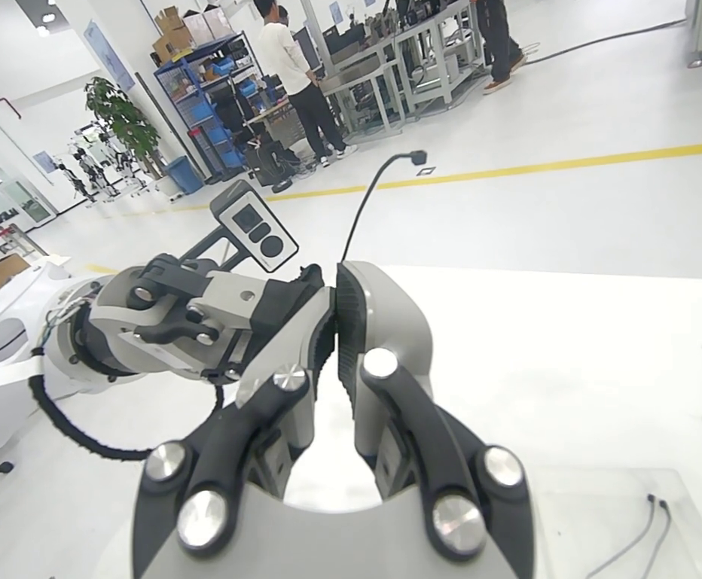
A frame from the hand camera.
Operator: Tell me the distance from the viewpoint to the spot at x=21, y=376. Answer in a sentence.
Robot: In camera coordinates, the spot at x=21, y=376 has a depth of 0.18 meters.
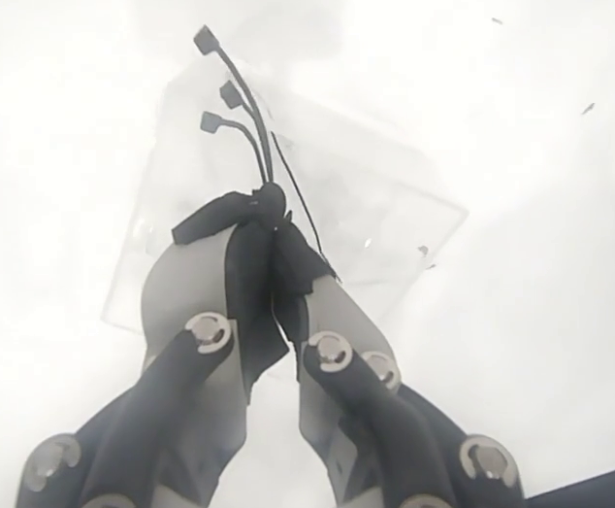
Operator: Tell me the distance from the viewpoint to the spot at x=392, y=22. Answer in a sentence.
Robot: In camera coordinates, the spot at x=392, y=22 has a depth of 0.14 meters.
